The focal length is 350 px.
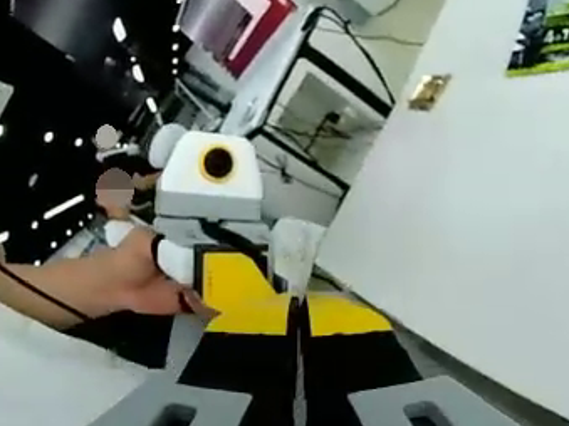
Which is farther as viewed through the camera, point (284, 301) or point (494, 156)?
point (494, 156)

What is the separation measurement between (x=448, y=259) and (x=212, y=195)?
0.20 meters

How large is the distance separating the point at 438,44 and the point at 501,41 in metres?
0.15

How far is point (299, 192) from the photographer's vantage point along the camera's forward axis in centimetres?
189.1

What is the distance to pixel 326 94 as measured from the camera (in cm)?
199.9

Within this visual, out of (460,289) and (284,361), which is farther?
(460,289)

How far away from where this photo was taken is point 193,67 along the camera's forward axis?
4.65 m

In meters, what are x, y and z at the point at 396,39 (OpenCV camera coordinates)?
(0.909, -1.367, 2.499)

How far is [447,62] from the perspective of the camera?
0.43 meters

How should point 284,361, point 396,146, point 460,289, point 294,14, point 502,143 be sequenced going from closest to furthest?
point 284,361
point 460,289
point 502,143
point 396,146
point 294,14

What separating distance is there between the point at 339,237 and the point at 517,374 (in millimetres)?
312

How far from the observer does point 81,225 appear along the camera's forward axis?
19.137 feet

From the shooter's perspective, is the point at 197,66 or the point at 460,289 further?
the point at 197,66

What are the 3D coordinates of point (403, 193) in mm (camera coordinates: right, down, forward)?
(135, -19, 390)

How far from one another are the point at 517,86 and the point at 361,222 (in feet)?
0.81

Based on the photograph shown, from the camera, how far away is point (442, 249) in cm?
29.7

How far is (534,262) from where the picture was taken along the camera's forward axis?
0.20 metres

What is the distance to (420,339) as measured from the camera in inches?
10.76

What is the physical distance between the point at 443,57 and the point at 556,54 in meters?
0.22

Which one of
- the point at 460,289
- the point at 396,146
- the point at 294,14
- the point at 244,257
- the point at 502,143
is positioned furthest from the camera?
the point at 294,14

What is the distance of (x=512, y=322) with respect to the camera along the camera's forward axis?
19.8 centimetres

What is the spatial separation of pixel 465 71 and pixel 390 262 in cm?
25.6

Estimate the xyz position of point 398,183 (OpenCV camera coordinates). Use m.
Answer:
(0.136, -0.032, 0.409)
